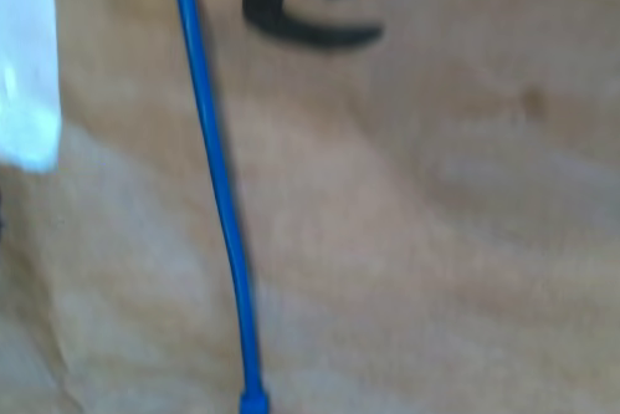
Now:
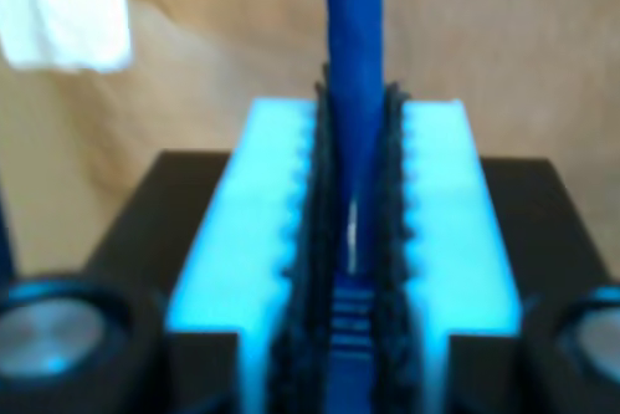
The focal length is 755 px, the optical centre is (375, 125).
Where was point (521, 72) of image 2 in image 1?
[375, 231]
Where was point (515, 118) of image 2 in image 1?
[365, 263]
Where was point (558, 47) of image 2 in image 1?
[405, 219]
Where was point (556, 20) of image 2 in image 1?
[406, 200]
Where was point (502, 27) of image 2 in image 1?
[366, 196]
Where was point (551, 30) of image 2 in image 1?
[401, 206]
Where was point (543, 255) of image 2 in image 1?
out of view
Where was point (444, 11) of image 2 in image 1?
[324, 175]
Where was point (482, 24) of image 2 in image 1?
[351, 190]
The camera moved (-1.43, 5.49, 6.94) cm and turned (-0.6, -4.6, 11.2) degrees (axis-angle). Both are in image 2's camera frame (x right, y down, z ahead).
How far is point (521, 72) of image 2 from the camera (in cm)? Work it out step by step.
Same point in image 1: (375, 231)
Lens distortion: small
Without the rotation = (375, 231) rotated by (0.6, 4.6, -11.2) degrees = (455, 215)
Shift in y = 215 - 72 = 143 px
Pixels from centre = 215 - 125 = 90 px
Depth = (focal length * move down - pixels from centre * move ahead) / shift = (755 * 5.49 - 90 * 6.94) / 143 = (4144.95 - 624.6) / 143 = 3520.35 / 143 = 24.6 cm
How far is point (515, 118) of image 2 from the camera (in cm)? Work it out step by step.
Same point in image 1: (365, 263)
Lens distortion: small
Without the rotation = (365, 263) rotated by (0.6, 4.6, -11.2) degrees = (452, 249)
Shift in y = 249 - 118 = 131 px
Pixels from centre = 249 - 125 = 124 px
Depth = (focal length * move down - pixels from centre * move ahead) / shift = (755 * 5.49 - 124 * 6.94) / 131 = (4144.95 - 860.56) / 131 = 3284.39 / 131 = 25.1 cm
